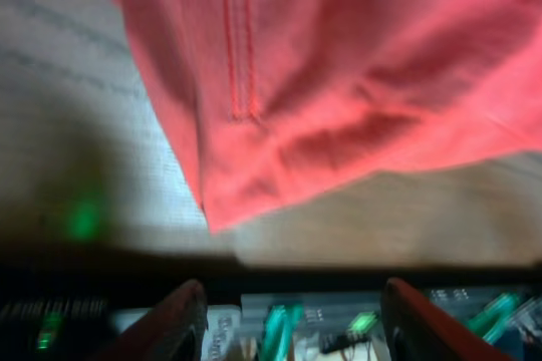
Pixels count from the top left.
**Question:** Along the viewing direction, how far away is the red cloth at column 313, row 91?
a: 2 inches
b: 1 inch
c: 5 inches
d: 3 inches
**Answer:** c

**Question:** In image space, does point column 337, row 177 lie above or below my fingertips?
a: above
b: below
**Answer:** a

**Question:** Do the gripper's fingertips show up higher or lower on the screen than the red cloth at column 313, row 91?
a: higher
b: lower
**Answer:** b

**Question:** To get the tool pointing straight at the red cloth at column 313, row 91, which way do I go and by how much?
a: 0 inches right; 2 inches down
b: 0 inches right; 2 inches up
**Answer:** b

